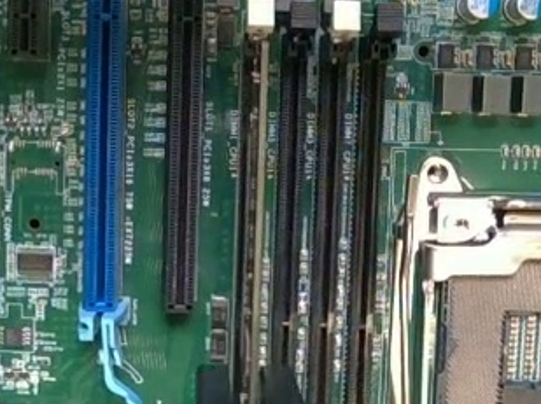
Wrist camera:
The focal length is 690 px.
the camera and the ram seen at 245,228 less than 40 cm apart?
yes
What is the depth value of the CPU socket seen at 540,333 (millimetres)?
That's 201 mm.
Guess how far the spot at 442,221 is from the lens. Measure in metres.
0.19 m from the camera.
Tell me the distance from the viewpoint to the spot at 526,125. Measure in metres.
Approximately 0.19 m.
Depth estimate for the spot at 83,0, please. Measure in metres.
The depth is 0.18 m.
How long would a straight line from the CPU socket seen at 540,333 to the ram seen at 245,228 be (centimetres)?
About 9 cm.
